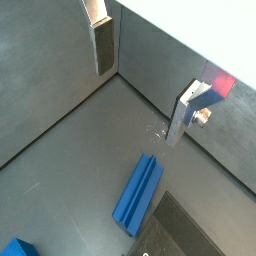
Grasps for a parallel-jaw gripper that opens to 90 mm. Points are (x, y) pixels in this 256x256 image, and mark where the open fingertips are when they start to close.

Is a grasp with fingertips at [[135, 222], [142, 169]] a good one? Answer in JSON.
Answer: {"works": false, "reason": "too_narrow"}

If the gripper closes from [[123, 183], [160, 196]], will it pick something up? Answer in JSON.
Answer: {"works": true}

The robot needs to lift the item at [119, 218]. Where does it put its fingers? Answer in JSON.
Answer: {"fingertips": [[123, 181], [155, 208]]}

